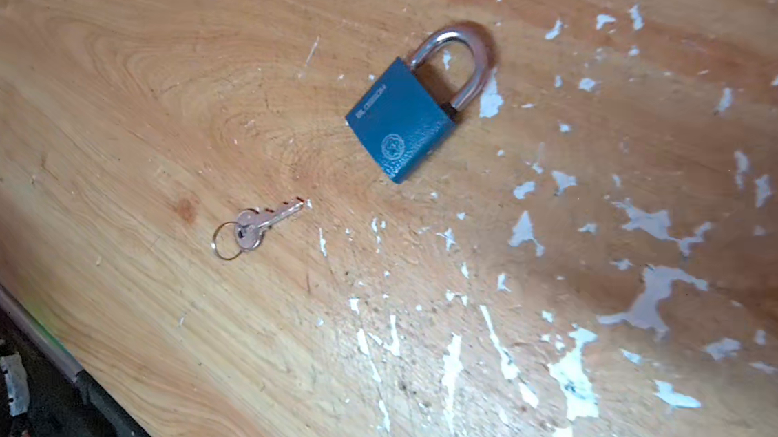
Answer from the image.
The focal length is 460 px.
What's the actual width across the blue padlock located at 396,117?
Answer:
Probably around 36 millimetres.
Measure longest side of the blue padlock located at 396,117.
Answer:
Roughly 64 millimetres at its longest.
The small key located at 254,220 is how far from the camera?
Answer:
It's about 234 millimetres away.
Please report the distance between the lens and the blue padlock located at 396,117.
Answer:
It's roughly 192 millimetres from the lens.
